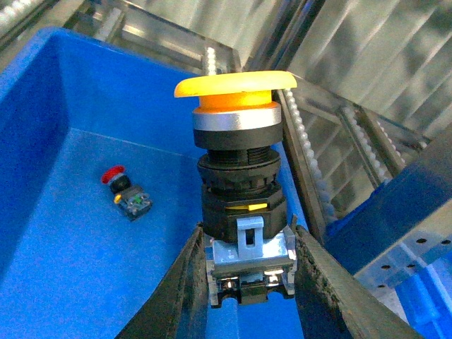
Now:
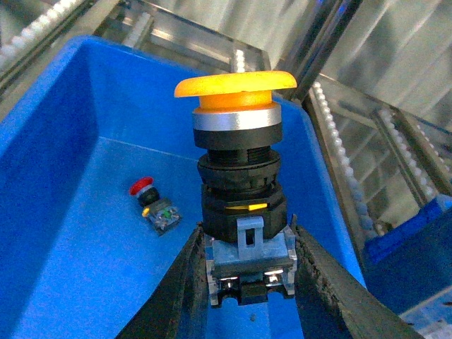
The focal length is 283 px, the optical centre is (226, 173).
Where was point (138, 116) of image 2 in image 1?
[109, 108]
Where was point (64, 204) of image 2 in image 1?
[35, 192]
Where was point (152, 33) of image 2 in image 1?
[124, 29]
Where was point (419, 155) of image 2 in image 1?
[378, 148]
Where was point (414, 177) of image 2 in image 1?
[374, 169]
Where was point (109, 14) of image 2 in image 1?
[78, 8]
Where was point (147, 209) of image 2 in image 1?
[119, 196]
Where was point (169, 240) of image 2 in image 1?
[141, 225]
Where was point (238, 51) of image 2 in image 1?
[209, 49]
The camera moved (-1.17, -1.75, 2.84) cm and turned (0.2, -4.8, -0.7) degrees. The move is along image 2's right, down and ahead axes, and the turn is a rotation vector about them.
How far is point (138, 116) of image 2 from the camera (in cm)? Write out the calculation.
Same point in image 1: (109, 108)
Lens distortion: small
With the camera's turn undone = (109, 108) rotated by (-0.2, 4.8, 0.7) degrees = (137, 110)
Parallax in y = 110 - 116 = -6 px, too small to triangulate
Depth by eye ≈ 45.4 cm
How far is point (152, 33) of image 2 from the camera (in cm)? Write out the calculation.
Same point in image 1: (124, 29)
Lens distortion: small
With the camera's turn undone = (124, 29) rotated by (-0.2, 4.8, 0.7) degrees = (152, 33)
Parallax in x = 152 - 152 = 0 px, too small to triangulate
Depth by eye ≈ 87.0 cm
